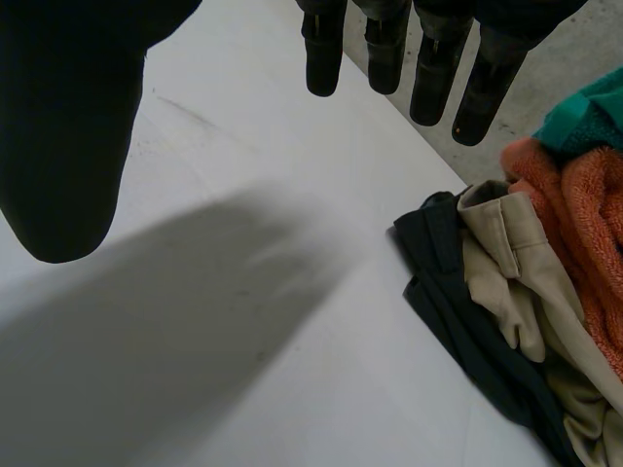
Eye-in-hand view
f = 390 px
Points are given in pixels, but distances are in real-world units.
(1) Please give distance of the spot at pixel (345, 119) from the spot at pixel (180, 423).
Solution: roughly 39.4cm
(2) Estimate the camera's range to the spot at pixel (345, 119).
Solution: roughly 46.6cm
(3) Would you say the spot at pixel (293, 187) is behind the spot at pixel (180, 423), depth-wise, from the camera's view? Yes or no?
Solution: yes
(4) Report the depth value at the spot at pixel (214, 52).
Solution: roughly 35.3cm
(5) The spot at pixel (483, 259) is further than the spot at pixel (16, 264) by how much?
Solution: roughly 14.5cm
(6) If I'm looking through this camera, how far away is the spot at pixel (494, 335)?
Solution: roughly 27.6cm
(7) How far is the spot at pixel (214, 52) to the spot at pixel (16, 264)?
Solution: roughly 27.6cm
